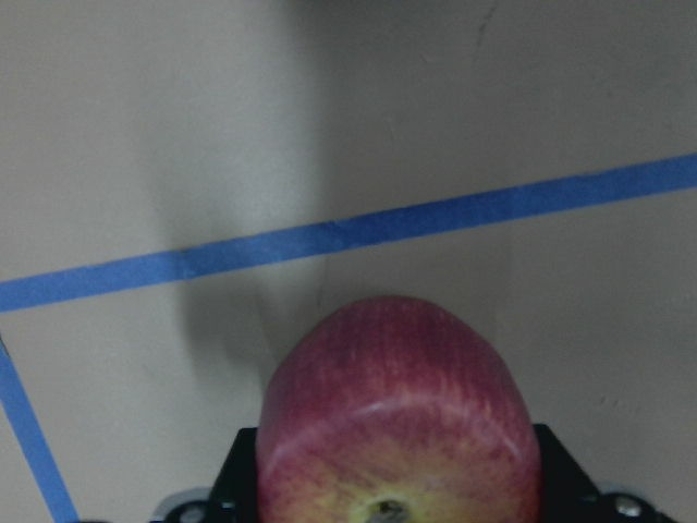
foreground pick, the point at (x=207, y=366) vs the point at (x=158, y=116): point at (x=158, y=116)
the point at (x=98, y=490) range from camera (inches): 7.3
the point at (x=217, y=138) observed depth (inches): 5.9
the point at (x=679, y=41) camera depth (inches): 5.5
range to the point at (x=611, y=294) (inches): 6.4
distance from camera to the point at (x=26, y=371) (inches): 6.7
